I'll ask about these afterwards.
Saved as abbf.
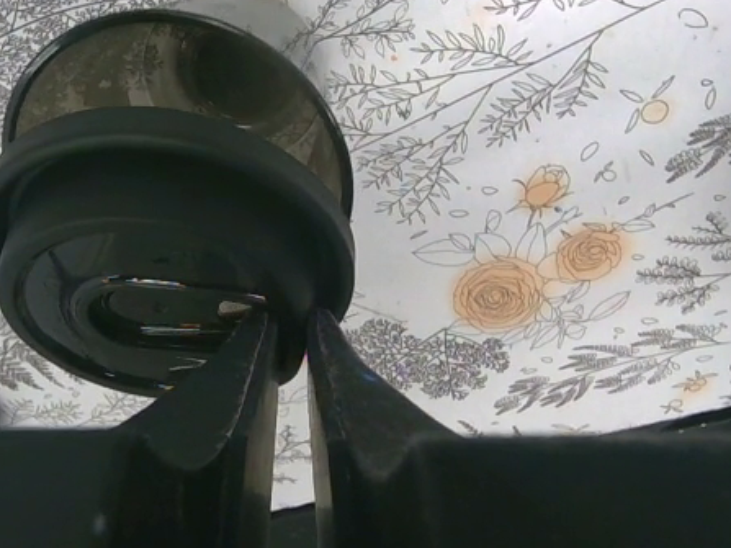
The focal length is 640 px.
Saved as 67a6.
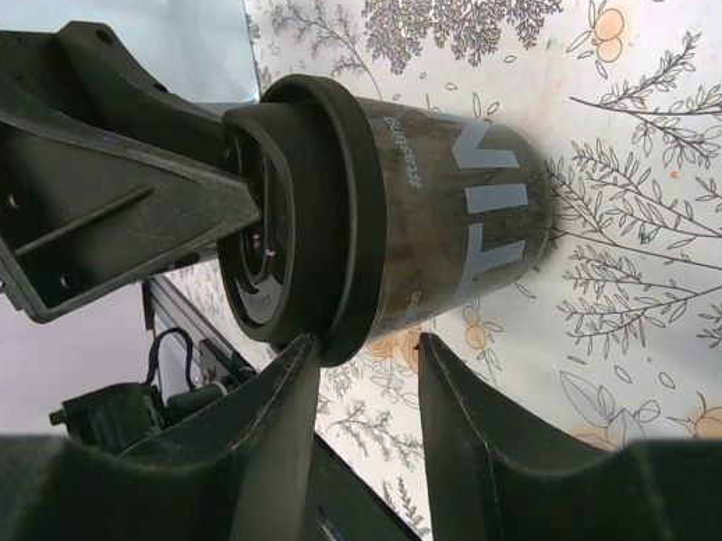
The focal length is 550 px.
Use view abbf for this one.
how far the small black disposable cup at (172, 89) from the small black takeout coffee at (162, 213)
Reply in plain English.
They're about 3.3 centimetres apart.

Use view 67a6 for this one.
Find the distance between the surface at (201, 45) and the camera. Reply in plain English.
It's about 36.9 centimetres away.

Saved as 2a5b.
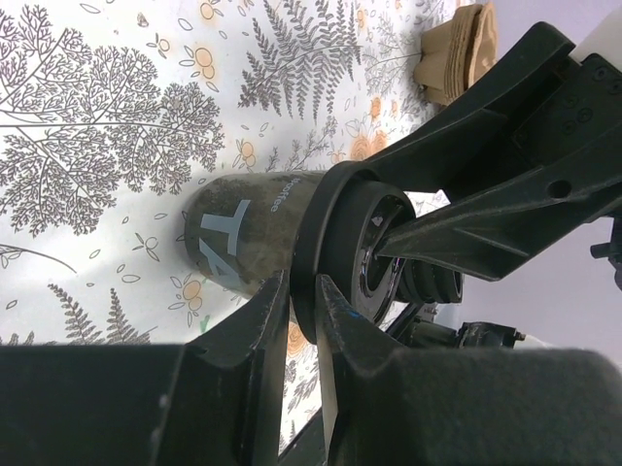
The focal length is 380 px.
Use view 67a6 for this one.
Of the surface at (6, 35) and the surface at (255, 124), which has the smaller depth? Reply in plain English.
The surface at (255, 124) is in front.

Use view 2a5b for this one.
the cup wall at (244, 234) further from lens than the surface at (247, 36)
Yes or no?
no

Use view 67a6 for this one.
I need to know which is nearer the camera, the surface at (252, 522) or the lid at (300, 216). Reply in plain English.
Looks like the surface at (252, 522).

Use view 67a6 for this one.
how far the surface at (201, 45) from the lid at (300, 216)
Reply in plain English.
Somewhere around 28.6 centimetres.

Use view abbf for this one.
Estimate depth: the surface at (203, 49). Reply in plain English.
Its depth is about 14.0 centimetres.

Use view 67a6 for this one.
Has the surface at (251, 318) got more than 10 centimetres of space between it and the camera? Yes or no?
yes

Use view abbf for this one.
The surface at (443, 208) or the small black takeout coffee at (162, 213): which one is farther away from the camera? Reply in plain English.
The surface at (443, 208).

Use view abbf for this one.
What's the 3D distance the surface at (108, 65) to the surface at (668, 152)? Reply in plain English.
roughly 20.7 centimetres

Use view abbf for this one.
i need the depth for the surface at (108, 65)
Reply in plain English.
Somewhere near 13.7 centimetres.

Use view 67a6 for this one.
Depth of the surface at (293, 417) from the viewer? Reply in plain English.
About 10.0 centimetres from the camera.

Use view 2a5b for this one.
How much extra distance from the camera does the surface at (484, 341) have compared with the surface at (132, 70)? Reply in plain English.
31.7 centimetres.

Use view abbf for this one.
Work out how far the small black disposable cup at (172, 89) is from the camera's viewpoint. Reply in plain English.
The depth is 13.6 centimetres.

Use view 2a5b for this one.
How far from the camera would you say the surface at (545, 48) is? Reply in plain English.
The camera is 18.0 centimetres from the surface at (545, 48).

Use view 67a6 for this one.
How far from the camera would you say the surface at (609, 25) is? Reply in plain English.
About 17.5 centimetres from the camera.

